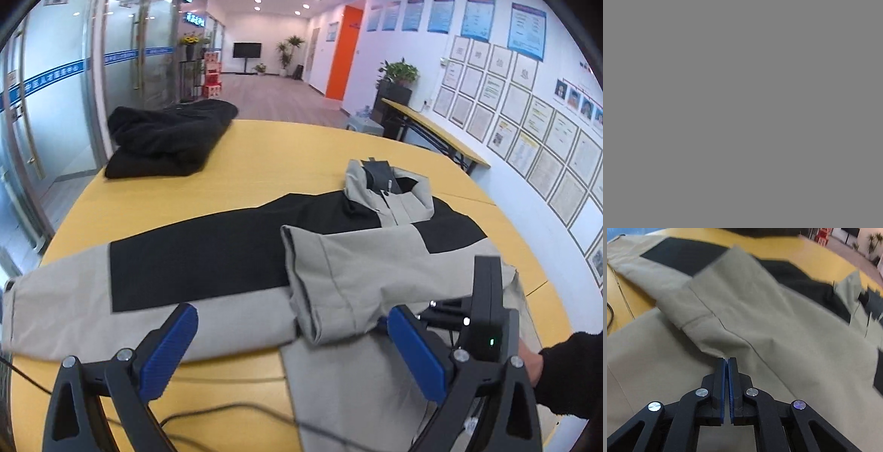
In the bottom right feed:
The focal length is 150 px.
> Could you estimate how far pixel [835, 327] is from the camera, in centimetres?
Roughly 19.2 cm from the viewpoint.
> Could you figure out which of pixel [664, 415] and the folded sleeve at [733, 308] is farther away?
the folded sleeve at [733, 308]
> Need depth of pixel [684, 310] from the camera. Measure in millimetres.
It's about 139 mm away.
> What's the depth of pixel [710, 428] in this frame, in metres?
The camera is 0.109 m from pixel [710, 428].
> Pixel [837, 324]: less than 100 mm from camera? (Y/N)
N
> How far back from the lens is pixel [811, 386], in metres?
Its depth is about 0.136 m.
